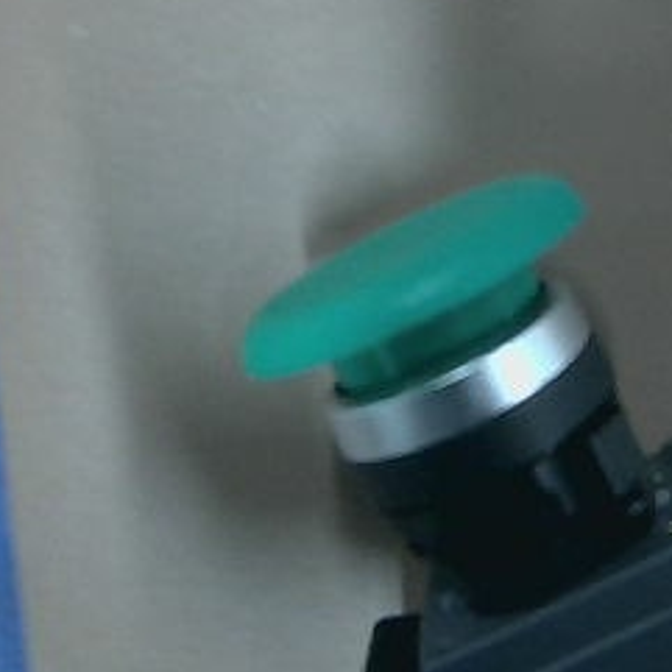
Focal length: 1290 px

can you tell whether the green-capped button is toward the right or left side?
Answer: Right
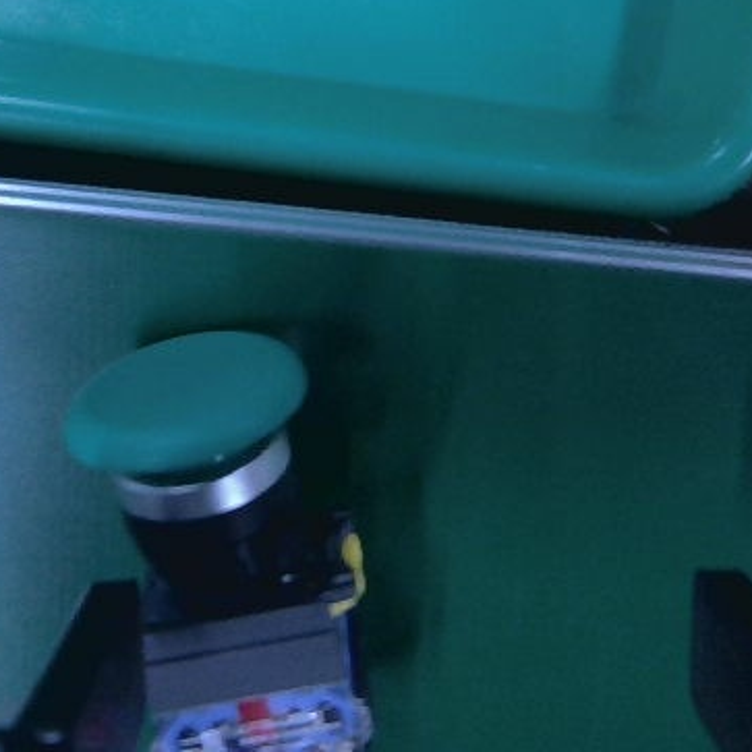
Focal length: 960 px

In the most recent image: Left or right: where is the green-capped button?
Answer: Left
